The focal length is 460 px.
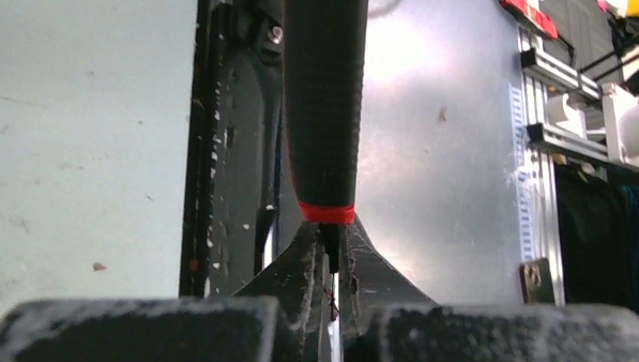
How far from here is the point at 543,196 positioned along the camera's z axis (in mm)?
705

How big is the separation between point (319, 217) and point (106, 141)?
25.5 centimetres

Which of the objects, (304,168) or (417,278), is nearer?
(304,168)

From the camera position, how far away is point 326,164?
10.4 cm

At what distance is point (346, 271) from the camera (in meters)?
0.09

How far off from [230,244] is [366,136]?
0.19 m

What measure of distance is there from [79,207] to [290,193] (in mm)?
164

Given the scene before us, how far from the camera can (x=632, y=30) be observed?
364.2cm

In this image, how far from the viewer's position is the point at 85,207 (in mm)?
306

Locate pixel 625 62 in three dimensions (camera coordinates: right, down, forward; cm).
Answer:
(188.8, -72.8, 270.7)

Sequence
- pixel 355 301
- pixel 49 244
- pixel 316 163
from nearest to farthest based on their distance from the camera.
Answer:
pixel 355 301, pixel 316 163, pixel 49 244

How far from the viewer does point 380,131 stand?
0.49 metres

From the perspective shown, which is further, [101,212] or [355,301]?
[101,212]

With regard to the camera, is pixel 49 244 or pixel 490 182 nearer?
pixel 49 244

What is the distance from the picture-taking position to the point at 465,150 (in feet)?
1.92

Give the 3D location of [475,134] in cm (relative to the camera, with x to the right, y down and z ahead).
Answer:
(21.0, -6.3, 60.8)

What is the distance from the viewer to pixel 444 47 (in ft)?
1.93

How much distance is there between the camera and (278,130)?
40.4cm

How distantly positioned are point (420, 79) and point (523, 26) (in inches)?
12.37

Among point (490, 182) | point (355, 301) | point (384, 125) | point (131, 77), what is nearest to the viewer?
point (355, 301)

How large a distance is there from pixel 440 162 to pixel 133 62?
0.36 m

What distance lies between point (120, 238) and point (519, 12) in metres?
0.67

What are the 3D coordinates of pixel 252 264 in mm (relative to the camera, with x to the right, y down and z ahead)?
(-54, 66, 374)
